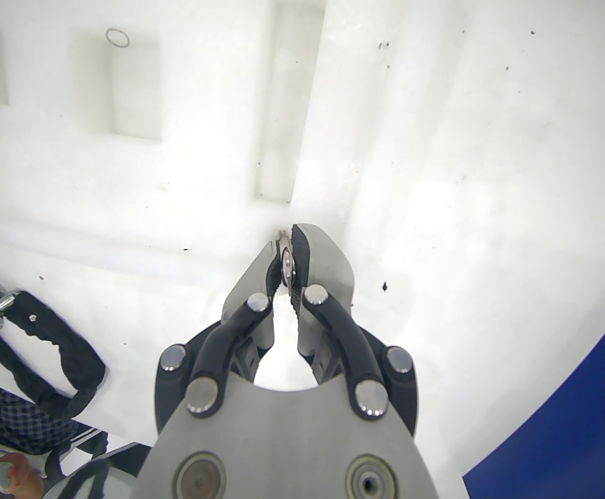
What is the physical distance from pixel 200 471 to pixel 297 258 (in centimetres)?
7.7

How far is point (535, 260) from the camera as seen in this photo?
15.1 cm

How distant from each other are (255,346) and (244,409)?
24 millimetres

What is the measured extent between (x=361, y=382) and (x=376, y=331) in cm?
14.8

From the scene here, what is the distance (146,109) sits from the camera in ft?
0.397

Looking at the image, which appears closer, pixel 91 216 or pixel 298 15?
pixel 298 15

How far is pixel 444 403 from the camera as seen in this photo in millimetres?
223

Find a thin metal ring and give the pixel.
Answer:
[116, 38]

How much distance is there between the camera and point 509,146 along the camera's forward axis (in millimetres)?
125

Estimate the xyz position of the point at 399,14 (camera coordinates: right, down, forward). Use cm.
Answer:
(5.0, -10.6, 9.6)

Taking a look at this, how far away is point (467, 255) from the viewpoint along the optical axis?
0.513 ft

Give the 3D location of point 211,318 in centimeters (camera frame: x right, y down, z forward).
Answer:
(-7.6, 7.1, 20.7)

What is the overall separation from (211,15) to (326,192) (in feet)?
0.337

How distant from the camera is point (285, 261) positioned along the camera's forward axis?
11.1 centimetres

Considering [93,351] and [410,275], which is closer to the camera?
[410,275]

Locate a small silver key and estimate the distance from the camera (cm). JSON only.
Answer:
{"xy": [288, 266], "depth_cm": 11.0}

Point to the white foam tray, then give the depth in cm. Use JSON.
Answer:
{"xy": [199, 188], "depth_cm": 13.4}

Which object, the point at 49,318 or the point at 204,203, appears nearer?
the point at 204,203

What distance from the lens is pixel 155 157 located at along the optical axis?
5.04 inches

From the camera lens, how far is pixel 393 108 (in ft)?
0.377
